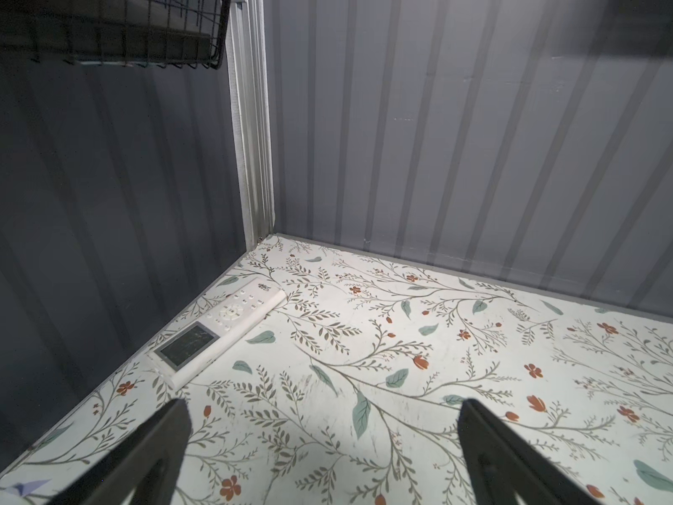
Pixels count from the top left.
### Out of the spot at pixel (99, 236) and the spot at pixel (3, 224), which one is the farther away?
the spot at pixel (99, 236)

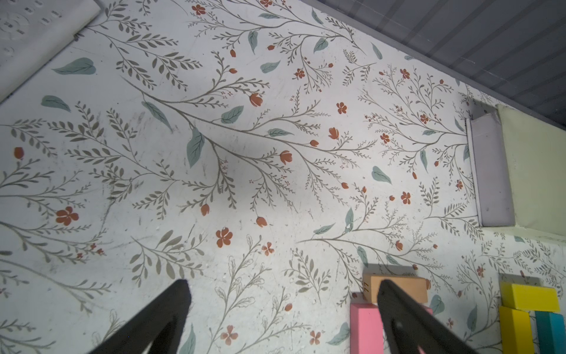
### Out of the spot at pixel (472, 316) and the spot at pixel (459, 127), which one is the farther away?
the spot at pixel (459, 127)

